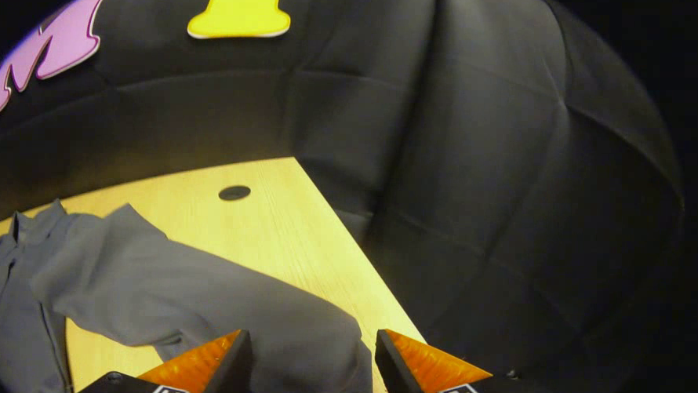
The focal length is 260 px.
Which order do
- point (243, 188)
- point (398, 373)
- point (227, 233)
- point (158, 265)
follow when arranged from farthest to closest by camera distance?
point (243, 188)
point (227, 233)
point (158, 265)
point (398, 373)

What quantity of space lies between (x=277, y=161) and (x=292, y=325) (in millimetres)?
415

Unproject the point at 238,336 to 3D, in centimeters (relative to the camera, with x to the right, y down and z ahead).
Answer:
(-6.1, 9.0, 11.2)

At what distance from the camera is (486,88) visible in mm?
380

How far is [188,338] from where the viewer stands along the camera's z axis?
0.136 m

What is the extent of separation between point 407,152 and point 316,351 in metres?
0.482

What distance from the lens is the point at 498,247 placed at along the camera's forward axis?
408mm

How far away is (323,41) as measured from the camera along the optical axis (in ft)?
1.287

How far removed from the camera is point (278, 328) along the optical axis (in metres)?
0.163

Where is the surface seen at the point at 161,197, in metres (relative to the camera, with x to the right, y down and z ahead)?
(-0.320, -0.010, 0.346)

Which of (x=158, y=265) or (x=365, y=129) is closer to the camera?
(x=158, y=265)

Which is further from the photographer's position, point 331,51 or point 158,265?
point 331,51

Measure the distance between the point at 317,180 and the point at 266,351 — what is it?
1.536ft

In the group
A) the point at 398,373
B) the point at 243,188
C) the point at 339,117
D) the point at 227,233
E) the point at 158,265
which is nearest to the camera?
the point at 398,373

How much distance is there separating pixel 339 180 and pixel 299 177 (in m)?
0.160

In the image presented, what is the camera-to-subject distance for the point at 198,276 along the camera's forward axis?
199 millimetres

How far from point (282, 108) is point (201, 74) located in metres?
0.180

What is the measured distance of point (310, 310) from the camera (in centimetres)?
18.3

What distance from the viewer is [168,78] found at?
0.303 metres

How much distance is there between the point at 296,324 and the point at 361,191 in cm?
46.2

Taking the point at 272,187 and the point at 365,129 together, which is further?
the point at 365,129

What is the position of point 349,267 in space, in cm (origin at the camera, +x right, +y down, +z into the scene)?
(0.2, 8.3, 25.2)

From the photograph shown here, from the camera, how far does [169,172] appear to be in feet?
1.417
